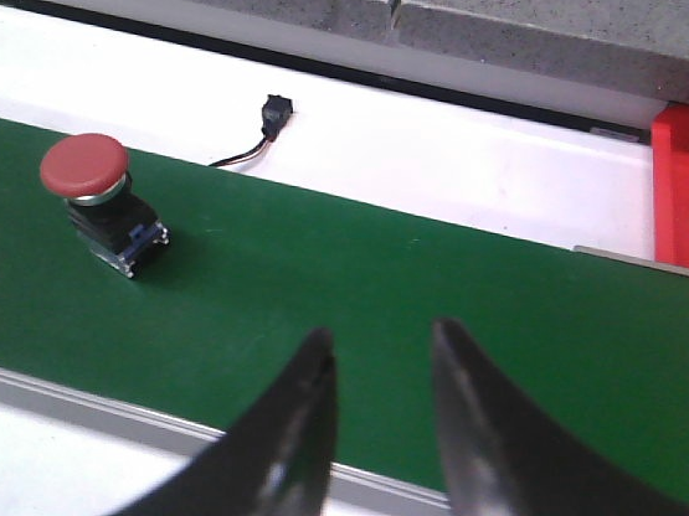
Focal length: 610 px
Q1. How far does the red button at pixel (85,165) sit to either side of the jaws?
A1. Something like 13.7 cm left.

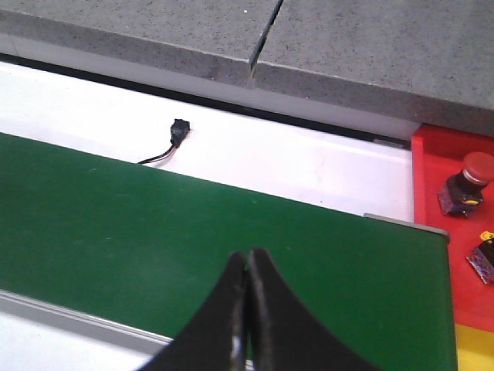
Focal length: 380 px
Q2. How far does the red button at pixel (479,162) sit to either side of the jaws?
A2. Something like 23.5 cm right.

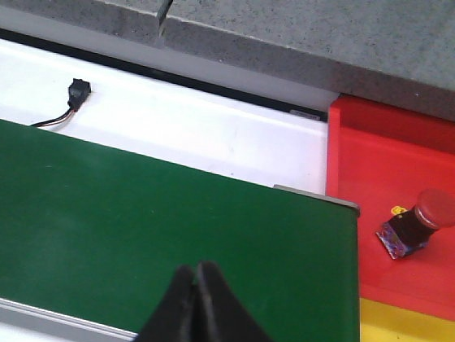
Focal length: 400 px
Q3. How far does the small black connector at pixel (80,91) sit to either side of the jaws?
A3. Something like 13.8 cm left.

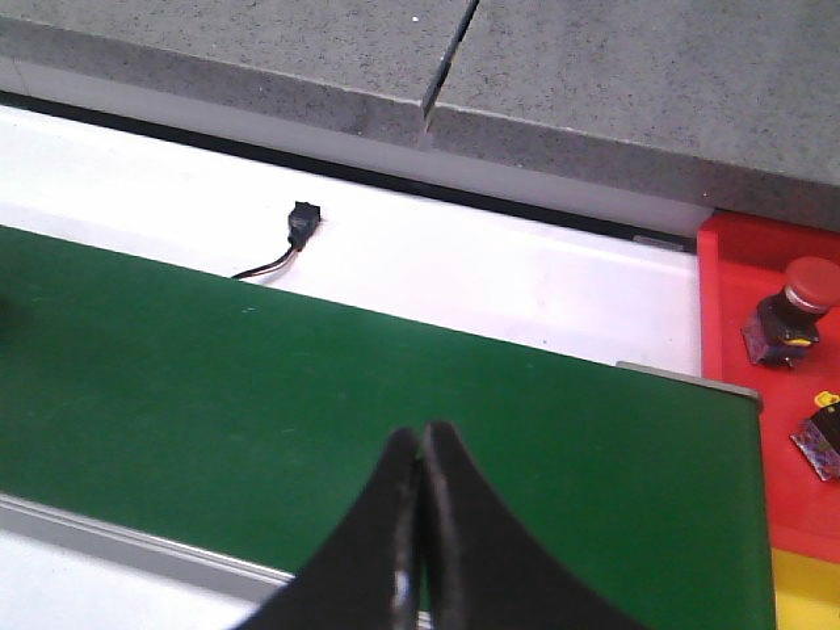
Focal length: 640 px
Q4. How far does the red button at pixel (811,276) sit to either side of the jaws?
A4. Something like 23.3 cm right.

